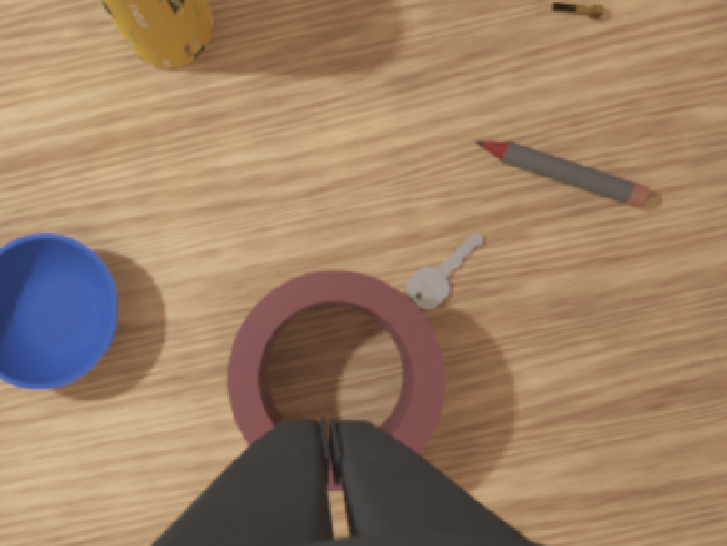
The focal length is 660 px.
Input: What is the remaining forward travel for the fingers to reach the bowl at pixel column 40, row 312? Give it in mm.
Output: Around 252 millimetres forward.
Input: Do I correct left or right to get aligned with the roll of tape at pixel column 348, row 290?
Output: Going by the photo, right.
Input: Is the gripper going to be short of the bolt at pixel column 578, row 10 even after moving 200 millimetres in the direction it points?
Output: Yes
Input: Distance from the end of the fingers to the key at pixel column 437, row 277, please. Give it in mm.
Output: I'd put it at 256 millimetres.
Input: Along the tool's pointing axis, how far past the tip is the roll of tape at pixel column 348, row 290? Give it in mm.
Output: Close to 201 millimetres.
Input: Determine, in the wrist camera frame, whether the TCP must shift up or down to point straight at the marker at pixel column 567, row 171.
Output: I'd say up.
